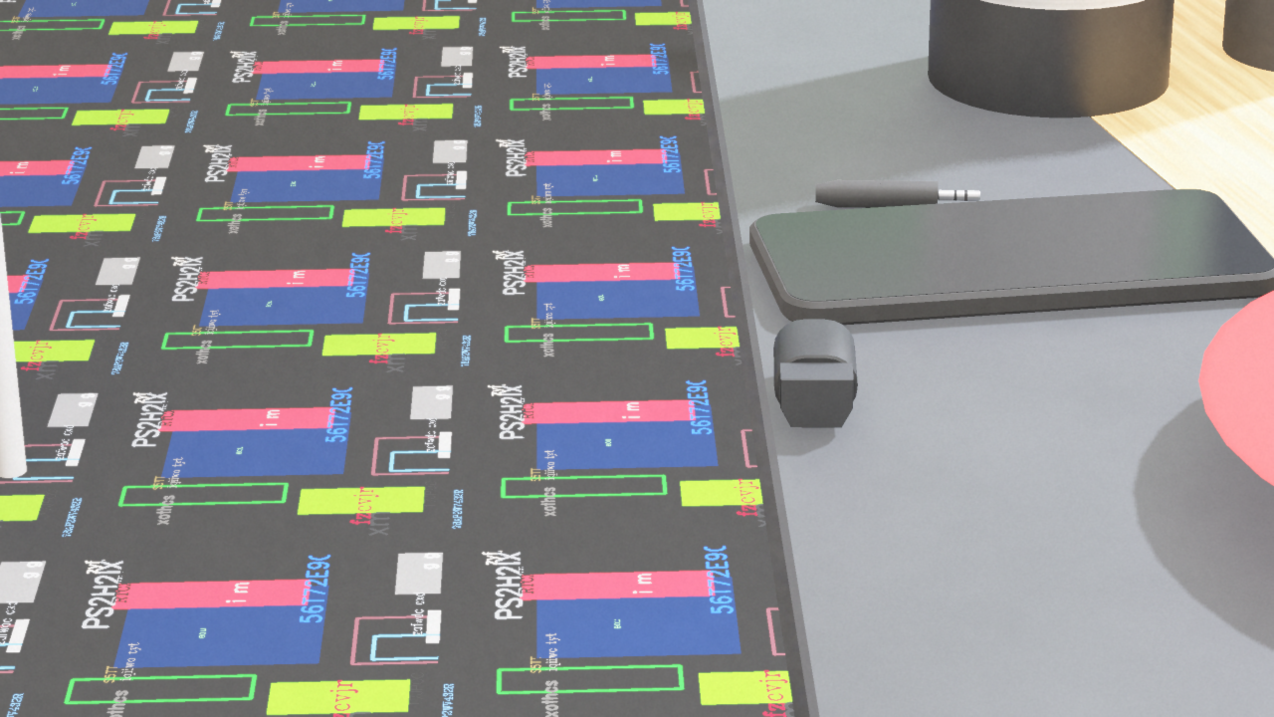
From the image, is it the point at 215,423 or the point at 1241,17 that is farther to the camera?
the point at 215,423

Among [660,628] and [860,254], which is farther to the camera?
[660,628]

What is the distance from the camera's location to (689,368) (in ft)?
9.841

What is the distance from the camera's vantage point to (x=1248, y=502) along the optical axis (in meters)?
0.804

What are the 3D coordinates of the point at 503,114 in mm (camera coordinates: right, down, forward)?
(-162, -296, 3679)

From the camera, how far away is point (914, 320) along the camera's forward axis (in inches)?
35.96

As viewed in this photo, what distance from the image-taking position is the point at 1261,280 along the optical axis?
3.029ft

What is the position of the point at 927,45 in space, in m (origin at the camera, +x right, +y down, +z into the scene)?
(0.110, -0.119, 1.151)

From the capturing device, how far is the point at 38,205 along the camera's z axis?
341.6 cm

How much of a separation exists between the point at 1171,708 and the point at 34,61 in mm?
3323

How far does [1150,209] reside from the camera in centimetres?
97.2

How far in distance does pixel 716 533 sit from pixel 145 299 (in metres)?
0.791

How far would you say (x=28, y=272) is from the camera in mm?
3239

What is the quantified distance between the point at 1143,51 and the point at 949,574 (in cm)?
36.1

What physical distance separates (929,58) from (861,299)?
0.227 metres

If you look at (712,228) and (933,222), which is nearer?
(933,222)

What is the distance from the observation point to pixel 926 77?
1117 mm

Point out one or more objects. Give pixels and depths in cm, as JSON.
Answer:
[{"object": "plug", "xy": [815, 372], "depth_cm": 84.1}]
